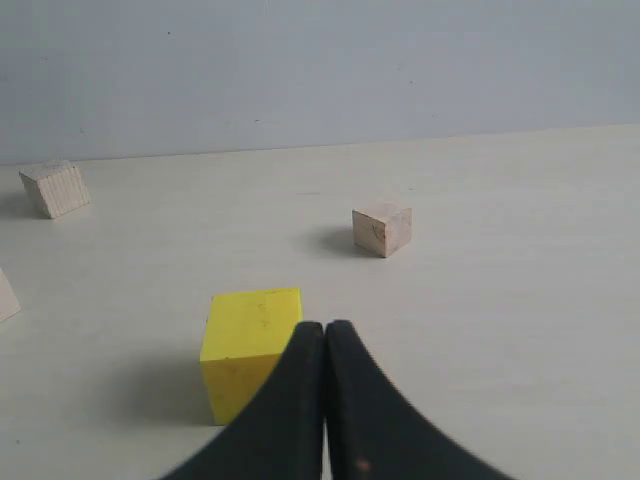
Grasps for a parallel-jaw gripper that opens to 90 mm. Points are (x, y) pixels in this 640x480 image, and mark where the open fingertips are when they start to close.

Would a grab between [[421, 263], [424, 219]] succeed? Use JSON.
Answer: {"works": false, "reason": "slips"}

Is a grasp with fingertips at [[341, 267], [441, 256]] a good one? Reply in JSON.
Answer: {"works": false, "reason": "misses"}

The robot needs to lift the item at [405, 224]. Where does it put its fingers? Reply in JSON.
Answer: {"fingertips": [[342, 234], [422, 233]]}

